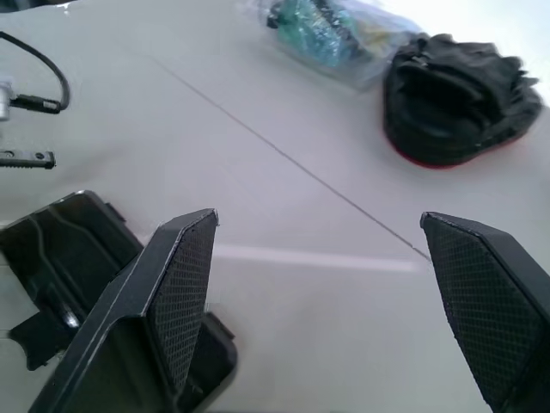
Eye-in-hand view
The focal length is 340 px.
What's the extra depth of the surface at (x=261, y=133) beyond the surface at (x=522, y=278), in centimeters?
35.9
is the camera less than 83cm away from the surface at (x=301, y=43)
Yes
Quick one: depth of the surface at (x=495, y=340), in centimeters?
6.6
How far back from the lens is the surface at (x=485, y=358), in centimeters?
7.0
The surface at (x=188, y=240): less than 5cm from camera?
No
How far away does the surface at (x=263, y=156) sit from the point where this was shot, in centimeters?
39.5
